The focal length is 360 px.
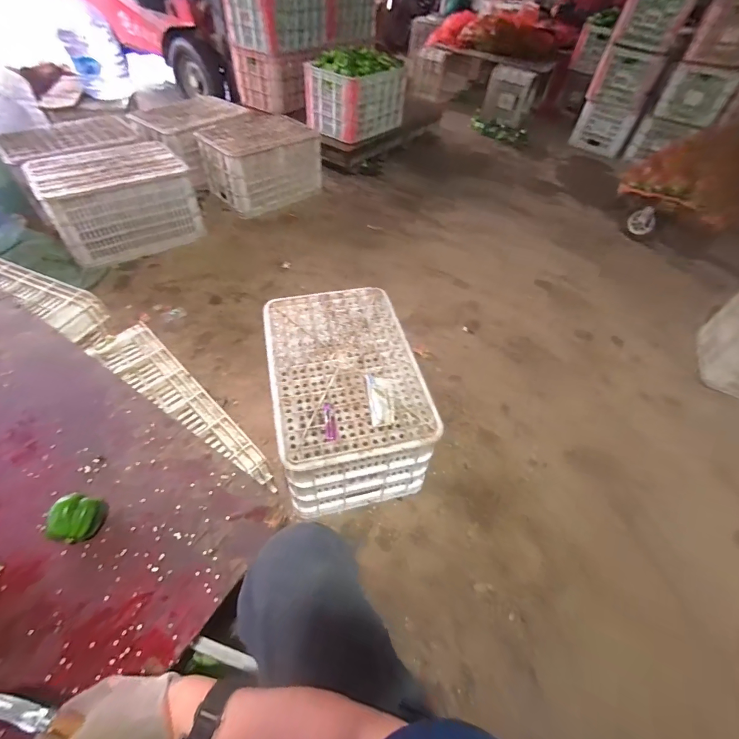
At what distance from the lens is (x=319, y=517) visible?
0.896 meters

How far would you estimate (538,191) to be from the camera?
6.455ft

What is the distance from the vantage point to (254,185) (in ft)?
5.320

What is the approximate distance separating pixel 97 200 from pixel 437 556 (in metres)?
1.624

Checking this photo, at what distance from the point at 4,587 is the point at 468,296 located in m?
1.418

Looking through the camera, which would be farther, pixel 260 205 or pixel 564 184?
pixel 564 184

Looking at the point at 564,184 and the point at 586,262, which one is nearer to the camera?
the point at 586,262

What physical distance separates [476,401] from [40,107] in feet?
7.709

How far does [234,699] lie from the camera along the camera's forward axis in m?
0.357

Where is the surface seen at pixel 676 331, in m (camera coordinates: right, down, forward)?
(1.086, -0.133, 1.288)

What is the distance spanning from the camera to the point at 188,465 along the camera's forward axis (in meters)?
0.615

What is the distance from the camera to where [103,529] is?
0.543 m

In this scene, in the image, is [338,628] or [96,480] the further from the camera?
[96,480]

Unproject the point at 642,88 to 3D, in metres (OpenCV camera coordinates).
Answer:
(1.527, -1.571, 2.033)

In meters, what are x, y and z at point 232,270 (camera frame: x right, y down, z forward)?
(-0.538, -0.389, 1.424)

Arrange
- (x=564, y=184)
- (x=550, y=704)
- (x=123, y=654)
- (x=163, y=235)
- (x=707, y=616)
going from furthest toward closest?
(x=564, y=184), (x=163, y=235), (x=707, y=616), (x=550, y=704), (x=123, y=654)

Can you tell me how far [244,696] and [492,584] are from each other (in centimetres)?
64.3

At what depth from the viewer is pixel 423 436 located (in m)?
0.753

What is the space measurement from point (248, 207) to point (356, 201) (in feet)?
1.716

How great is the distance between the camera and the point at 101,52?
165.5 cm

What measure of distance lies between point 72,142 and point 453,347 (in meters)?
1.757

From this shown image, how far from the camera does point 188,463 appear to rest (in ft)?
2.025

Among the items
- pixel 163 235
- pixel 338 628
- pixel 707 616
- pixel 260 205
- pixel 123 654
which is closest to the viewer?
pixel 338 628
